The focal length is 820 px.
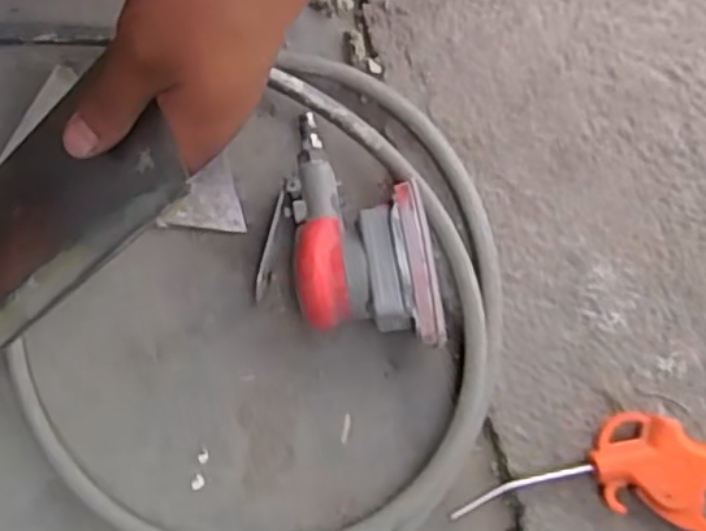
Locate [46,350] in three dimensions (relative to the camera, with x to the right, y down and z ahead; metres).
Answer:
(-0.203, 0.057, 0.525)

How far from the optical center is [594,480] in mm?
581

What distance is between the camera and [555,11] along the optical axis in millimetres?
616

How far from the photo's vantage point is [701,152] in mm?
624

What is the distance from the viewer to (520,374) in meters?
0.595

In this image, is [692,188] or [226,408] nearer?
[226,408]

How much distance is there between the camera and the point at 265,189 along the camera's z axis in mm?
571

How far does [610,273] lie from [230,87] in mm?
369

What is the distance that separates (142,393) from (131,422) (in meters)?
0.019

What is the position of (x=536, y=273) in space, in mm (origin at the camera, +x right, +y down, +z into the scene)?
(124, 3, 602)

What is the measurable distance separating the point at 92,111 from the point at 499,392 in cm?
36.1

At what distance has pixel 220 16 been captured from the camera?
31.2cm

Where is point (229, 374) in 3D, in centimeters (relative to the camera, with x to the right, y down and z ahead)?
(-8.5, 7.3, 55.8)

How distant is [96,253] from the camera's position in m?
0.356

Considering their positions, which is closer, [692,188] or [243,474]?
[243,474]

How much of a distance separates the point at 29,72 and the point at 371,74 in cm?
24.7

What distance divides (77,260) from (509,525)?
1.187ft

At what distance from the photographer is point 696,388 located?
1.988 ft

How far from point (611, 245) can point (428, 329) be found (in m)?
0.175

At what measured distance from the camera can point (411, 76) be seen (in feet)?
1.964
